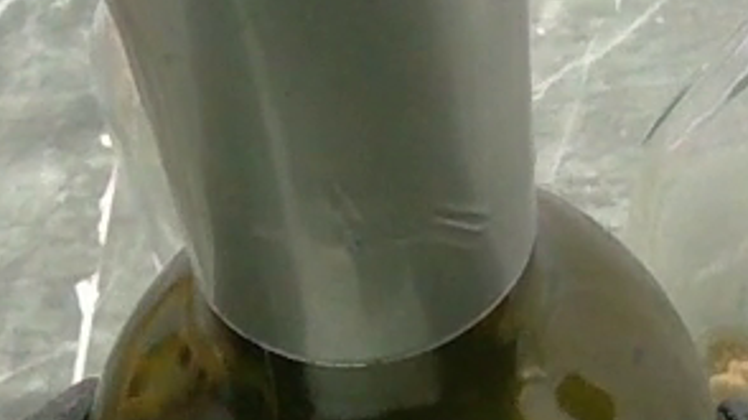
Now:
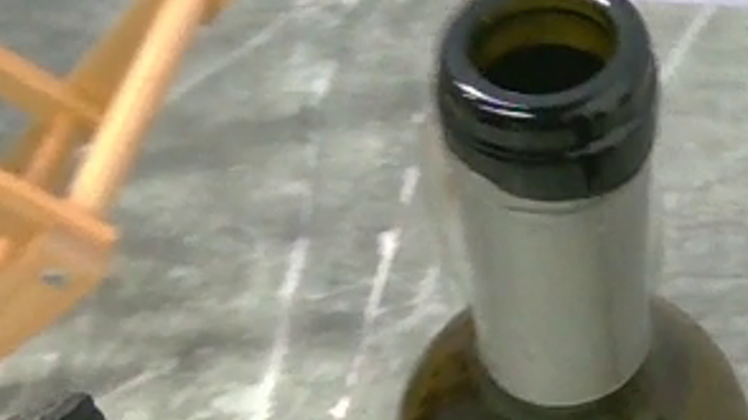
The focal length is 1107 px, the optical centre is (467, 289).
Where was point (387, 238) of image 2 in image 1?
[86, 288]
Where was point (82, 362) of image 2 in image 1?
out of view
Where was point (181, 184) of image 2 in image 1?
out of view
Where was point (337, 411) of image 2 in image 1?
out of view
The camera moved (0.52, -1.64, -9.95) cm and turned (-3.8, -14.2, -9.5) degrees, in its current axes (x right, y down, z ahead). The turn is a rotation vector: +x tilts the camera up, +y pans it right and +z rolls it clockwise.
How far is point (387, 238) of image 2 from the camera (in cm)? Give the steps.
Same point in image 1: (86, 288)
Lens distortion: small
Without the rotation = (86, 288) rotated by (3.8, 14.2, 9.5) degrees = (383, 178)
Disparity in y = 178 - 238 = -60 px
Pixels from centre = 178 - 289 = -111 px
Depth = (focal length · move down - pixels from centre · move ahead) / disparity = (1107 · (-1.64) - (-111) · (-9.95)) / (-60) = (-1815.48 - 1104.45) / (-60) = -2919.93 / (-60) = 48.7 cm
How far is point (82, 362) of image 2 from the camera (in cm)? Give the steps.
Same point in image 1: out of view, so can't triangulate
Estimated depth ≈ 47.1 cm
